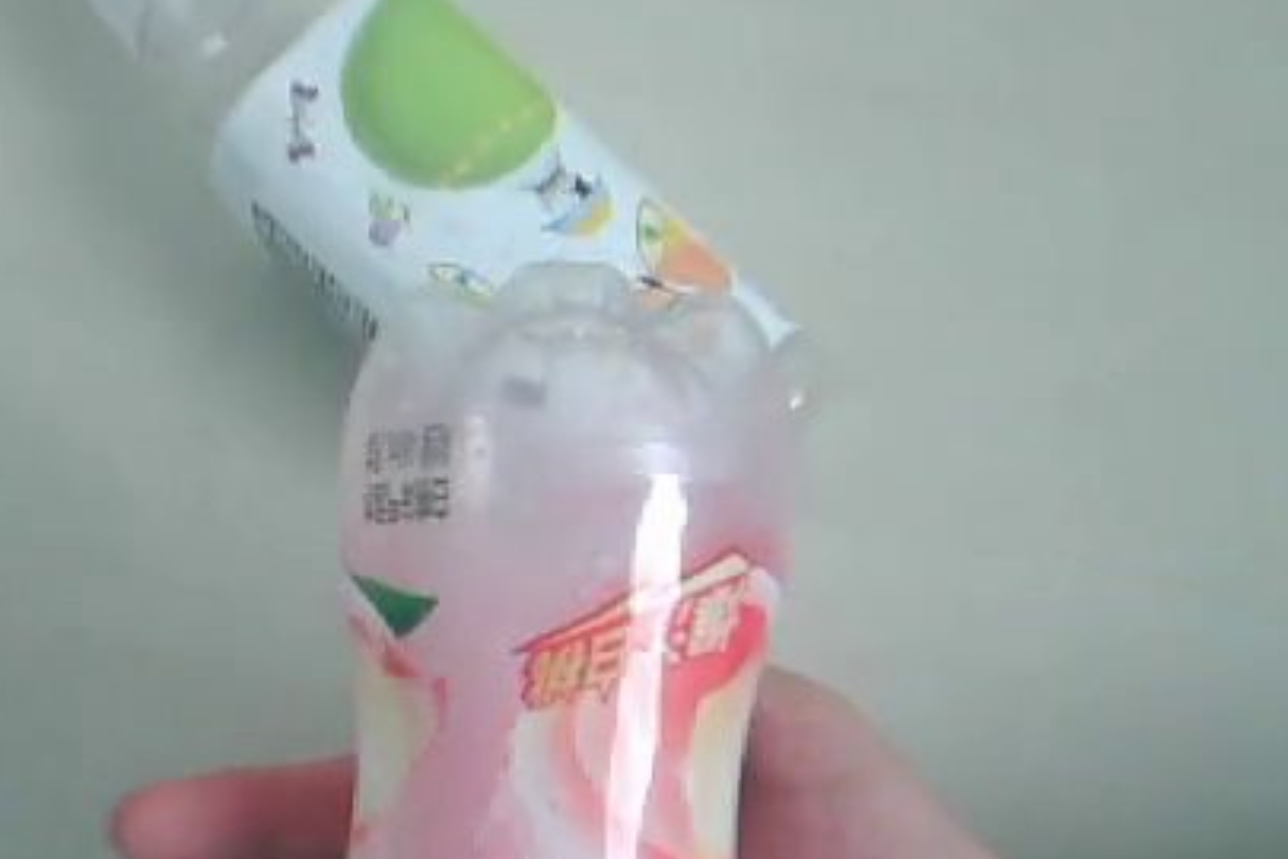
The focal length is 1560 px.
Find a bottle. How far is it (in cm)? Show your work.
Pixel: (386, 147)
Edge pixels: (306, 276), (511, 58)
Size in the image = √((511 − 306)² + (276 − 58)²) = 299 px
Physical size ≈ 6.2 cm
Distance = focal length × physical size ÷ size in the image = 1560 × 6.2 ÷ 299 = 32.3 cm
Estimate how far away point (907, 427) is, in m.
0.363
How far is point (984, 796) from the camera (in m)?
0.351
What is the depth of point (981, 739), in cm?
35.3
